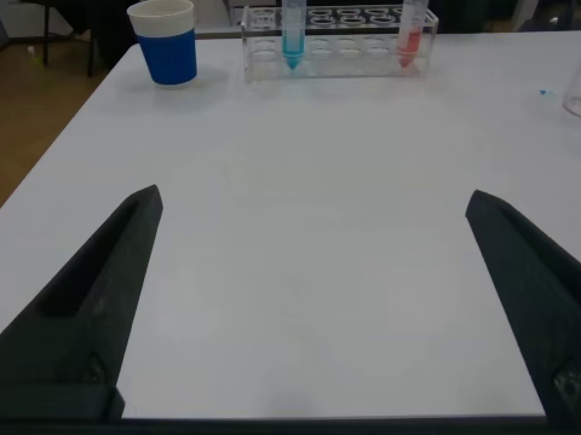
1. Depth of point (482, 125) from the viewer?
Roughly 0.425 m
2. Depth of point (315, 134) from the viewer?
Roughly 0.413 m
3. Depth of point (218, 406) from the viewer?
Roughly 0.214 m
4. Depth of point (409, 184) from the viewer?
Roughly 0.353 m
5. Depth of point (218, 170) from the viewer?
Roughly 0.368 m
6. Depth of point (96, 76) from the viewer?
Roughly 2.234 m
